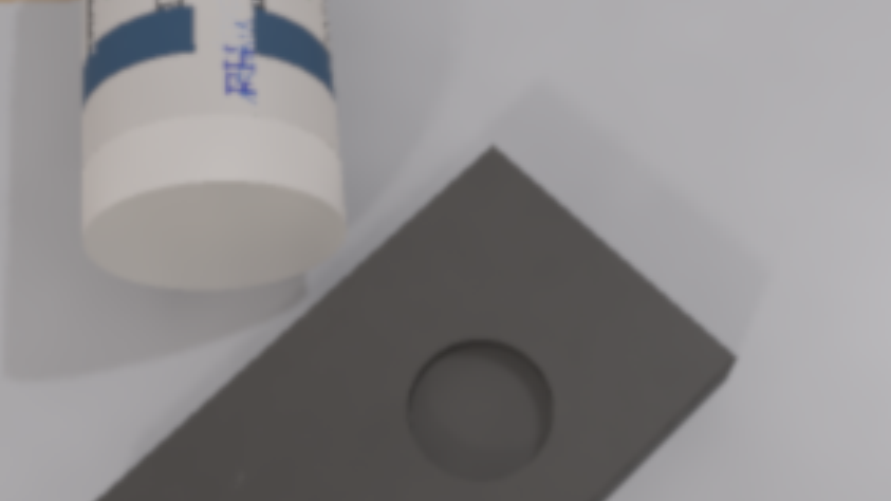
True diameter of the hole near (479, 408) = 1.2 inches
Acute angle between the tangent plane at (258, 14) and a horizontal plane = 36 degrees
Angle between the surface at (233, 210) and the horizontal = 90 degrees
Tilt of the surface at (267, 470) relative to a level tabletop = 0 degrees
